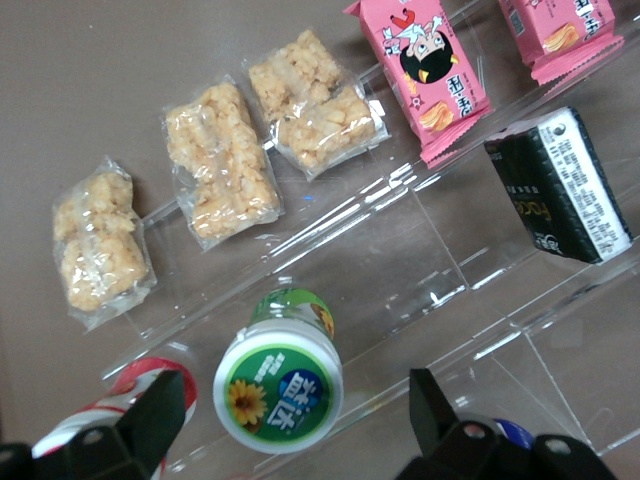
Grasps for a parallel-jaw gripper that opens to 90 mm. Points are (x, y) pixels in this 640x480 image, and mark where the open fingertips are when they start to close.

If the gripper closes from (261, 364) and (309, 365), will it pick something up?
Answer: No

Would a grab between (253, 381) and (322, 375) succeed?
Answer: No

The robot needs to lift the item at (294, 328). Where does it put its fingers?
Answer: [[209, 345], [360, 383]]

